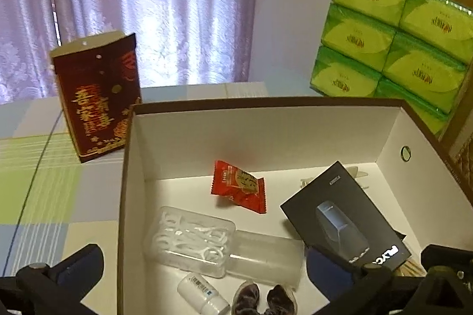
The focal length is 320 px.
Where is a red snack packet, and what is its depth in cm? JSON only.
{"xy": [232, 183], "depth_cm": 35.4}
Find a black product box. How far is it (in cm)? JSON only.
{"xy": [331, 214], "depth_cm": 29.1}
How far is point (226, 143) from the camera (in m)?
0.37
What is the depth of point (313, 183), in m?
0.31
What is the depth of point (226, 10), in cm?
120.8
